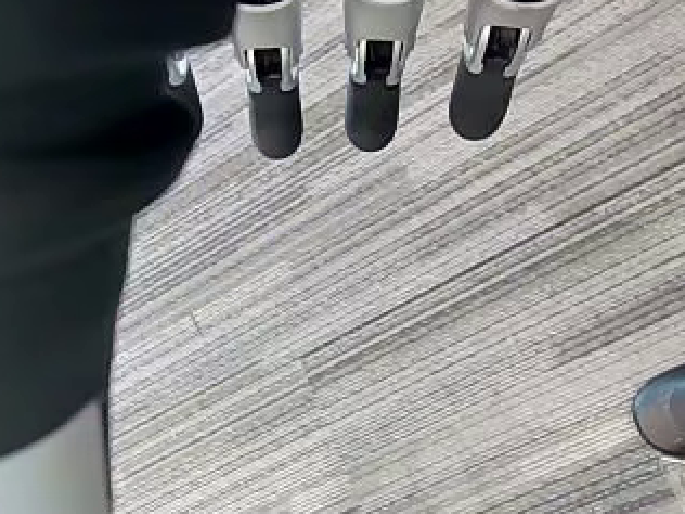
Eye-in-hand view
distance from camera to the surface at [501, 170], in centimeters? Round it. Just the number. 60
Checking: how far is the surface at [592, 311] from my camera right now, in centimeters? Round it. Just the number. 57
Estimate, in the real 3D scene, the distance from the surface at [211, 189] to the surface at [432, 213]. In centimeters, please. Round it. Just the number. 25
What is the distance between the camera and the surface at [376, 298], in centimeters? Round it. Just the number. 64
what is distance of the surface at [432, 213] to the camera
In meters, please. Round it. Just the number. 0.62
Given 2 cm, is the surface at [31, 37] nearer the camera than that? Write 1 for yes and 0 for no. 0
